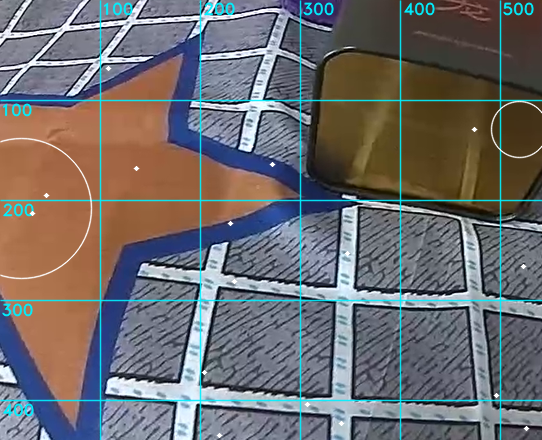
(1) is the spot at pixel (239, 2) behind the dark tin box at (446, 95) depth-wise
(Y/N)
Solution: Y
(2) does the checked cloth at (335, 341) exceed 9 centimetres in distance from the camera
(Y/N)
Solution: Y
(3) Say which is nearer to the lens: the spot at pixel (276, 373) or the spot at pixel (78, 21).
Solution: The spot at pixel (276, 373)
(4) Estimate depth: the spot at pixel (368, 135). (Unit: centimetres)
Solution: 15.9 centimetres
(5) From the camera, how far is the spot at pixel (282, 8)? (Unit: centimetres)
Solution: 25.0 centimetres
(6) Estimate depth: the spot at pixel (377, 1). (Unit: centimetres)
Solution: 15.3 centimetres
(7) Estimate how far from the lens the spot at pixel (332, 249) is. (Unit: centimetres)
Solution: 16.4 centimetres
